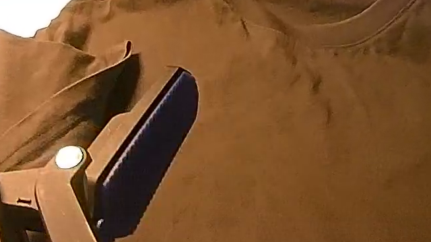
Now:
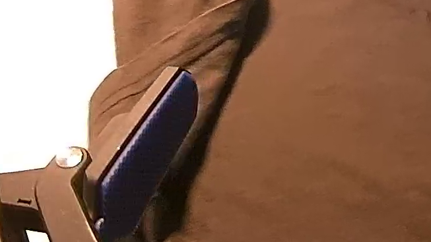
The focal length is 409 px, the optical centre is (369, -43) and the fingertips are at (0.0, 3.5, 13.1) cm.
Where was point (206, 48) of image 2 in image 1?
[57, 132]
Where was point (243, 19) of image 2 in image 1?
[102, 96]
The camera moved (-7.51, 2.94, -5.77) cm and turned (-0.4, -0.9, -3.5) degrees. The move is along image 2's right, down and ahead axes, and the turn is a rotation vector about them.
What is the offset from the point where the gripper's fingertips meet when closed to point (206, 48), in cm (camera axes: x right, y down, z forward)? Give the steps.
In image 1: (57, 132)
Lens distortion: too large to triangulate
Estimated depth ≈ 21.6 cm
Right of the camera ≈ -9.3 cm
Down from the camera ≈ 5.2 cm
From the fingertips = (right, down, depth) - fingertips = (-9.3, 5.2, 21.6) - (0.0, 3.5, 13.1) = (-9.3, 1.7, 8.5) cm
Between the fingers? no
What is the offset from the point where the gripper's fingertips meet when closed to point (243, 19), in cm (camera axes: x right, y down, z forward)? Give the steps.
In image 1: (102, 96)
Lens distortion: too large to triangulate
Estimated depth ≈ 24.9 cm
Right of the camera ≈ -8.0 cm
Down from the camera ≈ 3.9 cm
From the fingertips = (right, down, depth) - fingertips = (-8.0, 3.9, 24.9) - (0.0, 3.5, 13.1) = (-8.0, 0.4, 11.8) cm
Between the fingers? no
